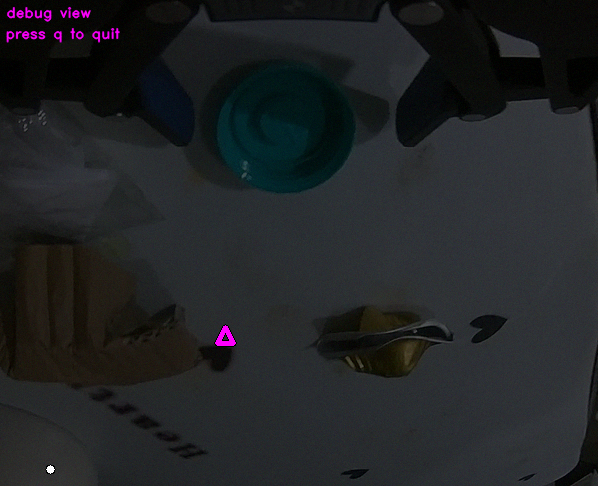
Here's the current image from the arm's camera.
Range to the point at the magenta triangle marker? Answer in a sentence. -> Along the camera's viewing axis, the point at the magenta triangle marker is 0.237 meters out.
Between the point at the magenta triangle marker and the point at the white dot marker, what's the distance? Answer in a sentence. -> Taking depth into account, the point at the magenta triangle marker and the point at the white dot marker are 0.207 meters apart.
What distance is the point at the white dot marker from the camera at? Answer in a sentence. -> The camera is separated from the point at the white dot marker by 0.268 meters.
